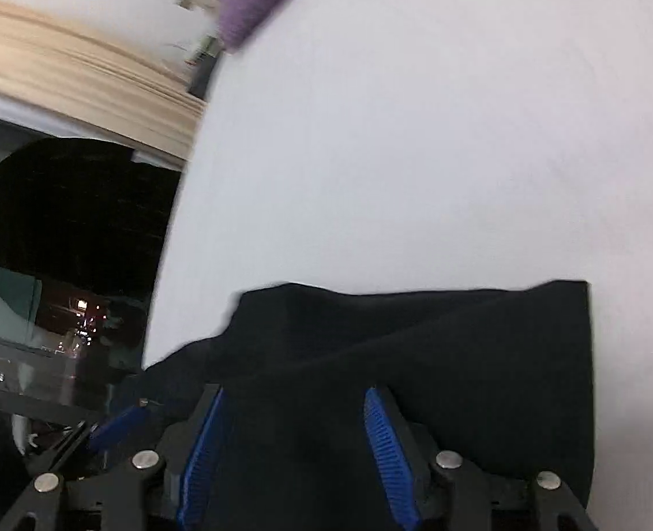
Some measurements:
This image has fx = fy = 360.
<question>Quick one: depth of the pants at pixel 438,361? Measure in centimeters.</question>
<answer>11.7</answer>
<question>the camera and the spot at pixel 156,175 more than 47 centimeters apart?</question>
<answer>Yep.</answer>
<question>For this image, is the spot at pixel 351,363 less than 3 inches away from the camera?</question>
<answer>Nope.</answer>
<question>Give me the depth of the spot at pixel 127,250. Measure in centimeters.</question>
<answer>101.2</answer>
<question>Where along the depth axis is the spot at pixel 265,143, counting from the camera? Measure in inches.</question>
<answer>13.5</answer>
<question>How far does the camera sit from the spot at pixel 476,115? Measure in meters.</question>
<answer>0.159</answer>
